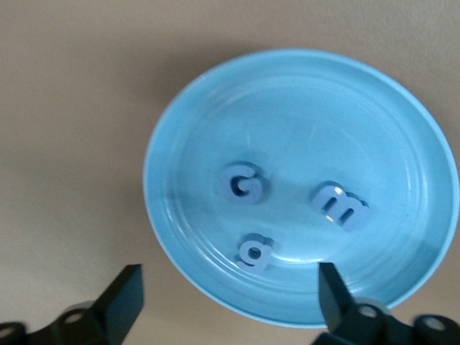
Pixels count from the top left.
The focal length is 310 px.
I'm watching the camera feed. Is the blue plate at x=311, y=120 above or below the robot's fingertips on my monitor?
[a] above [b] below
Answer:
[a]
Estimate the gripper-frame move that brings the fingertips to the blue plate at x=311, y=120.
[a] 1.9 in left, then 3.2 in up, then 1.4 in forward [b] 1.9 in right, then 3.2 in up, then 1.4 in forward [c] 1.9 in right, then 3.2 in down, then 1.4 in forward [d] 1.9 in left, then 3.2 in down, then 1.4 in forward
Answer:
[b]
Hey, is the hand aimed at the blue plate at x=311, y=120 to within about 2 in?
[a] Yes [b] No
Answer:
[b]
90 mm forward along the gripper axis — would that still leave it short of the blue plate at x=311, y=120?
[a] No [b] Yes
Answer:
[a]
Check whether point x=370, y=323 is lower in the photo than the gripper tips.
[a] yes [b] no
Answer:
[a]
